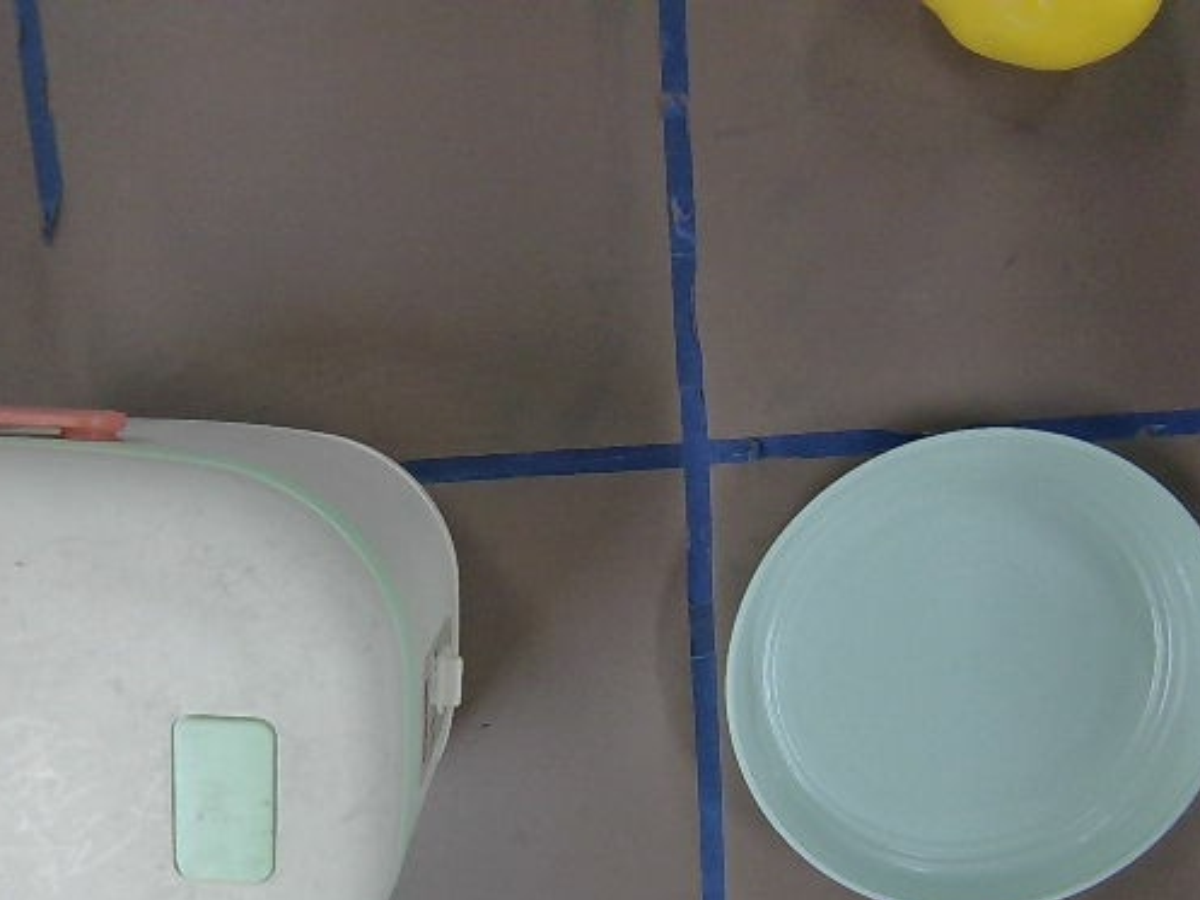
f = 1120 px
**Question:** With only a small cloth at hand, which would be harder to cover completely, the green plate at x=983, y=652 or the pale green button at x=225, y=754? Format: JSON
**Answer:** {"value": "the green plate"}

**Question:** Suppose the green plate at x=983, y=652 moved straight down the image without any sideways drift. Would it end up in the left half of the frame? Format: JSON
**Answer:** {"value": "no"}

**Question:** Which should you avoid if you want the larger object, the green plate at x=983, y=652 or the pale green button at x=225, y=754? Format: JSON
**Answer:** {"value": "the pale green button"}

